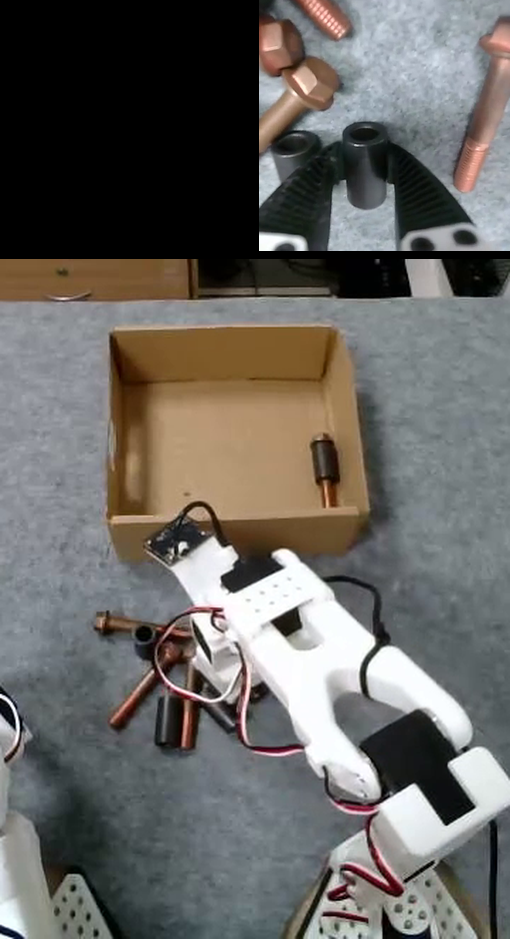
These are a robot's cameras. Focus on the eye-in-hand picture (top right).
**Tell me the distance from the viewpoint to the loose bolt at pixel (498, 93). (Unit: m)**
About 0.096 m

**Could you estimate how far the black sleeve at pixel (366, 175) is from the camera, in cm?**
About 10.6 cm

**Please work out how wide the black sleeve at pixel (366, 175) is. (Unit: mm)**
About 18 mm

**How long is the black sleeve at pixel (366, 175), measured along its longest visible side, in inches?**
About 1.5 in

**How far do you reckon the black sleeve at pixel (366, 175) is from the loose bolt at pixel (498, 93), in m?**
About 0.057 m

